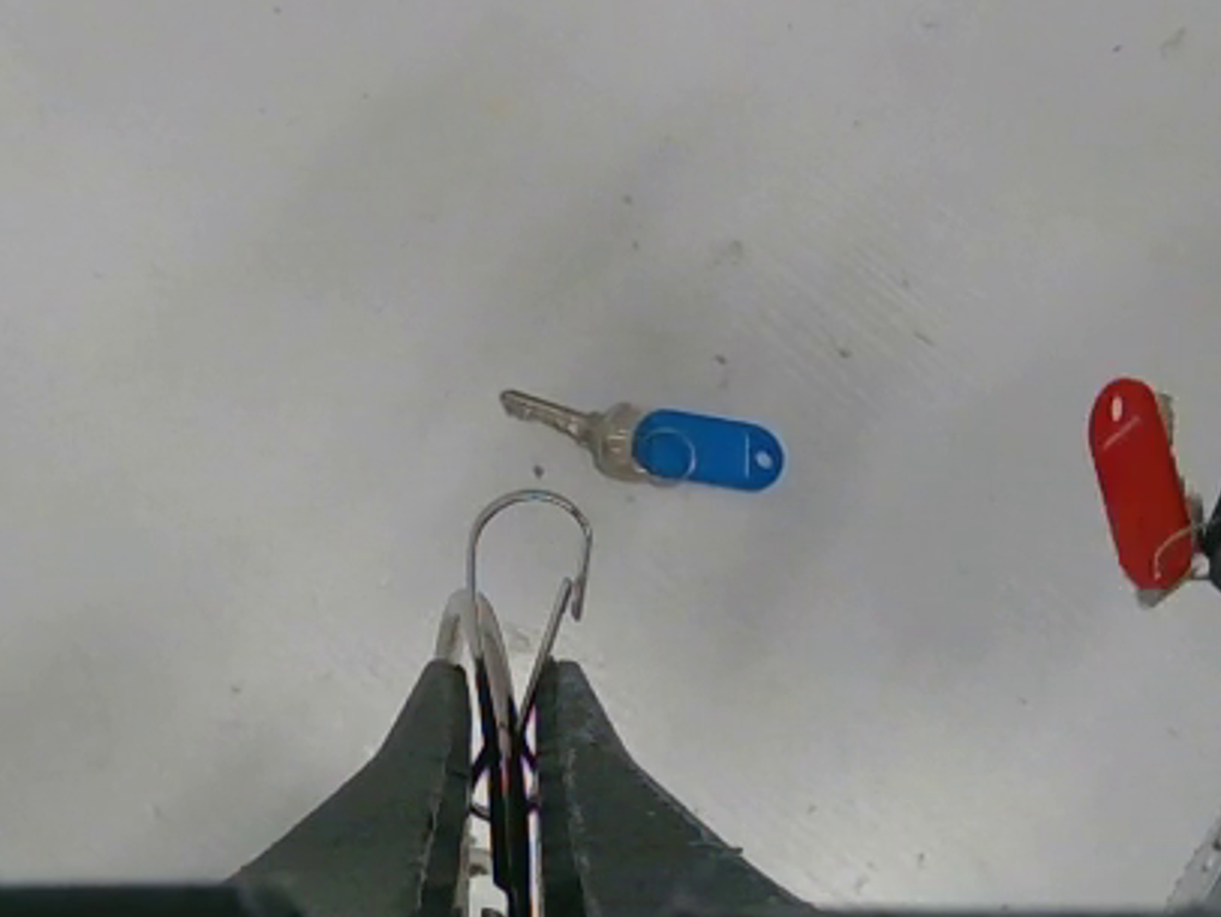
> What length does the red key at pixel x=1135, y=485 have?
4.6 cm or so.
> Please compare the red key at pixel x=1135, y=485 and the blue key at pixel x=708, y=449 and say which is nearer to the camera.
The red key, by the look of it.
